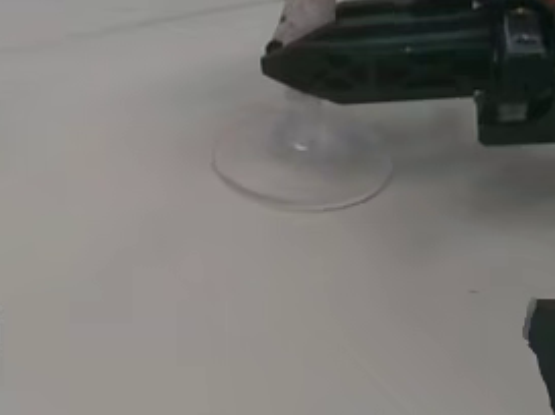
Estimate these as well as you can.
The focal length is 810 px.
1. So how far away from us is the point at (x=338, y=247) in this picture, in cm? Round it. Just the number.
26
